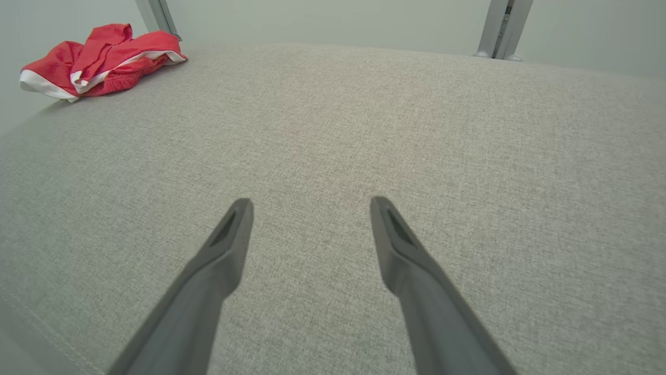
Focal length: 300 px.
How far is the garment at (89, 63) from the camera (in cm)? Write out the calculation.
True size ≈ 21.1 cm
Edge pixels: (20, 82), (178, 40)
Apparent size = √((178 - 20)² + (82 - 40)²) = 163 px
Distance = focal length × true size / apparent size = 300 × 21.1 / 163 = 38.8 cm
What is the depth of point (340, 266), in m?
0.186
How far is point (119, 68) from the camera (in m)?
0.402
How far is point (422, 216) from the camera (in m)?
0.200
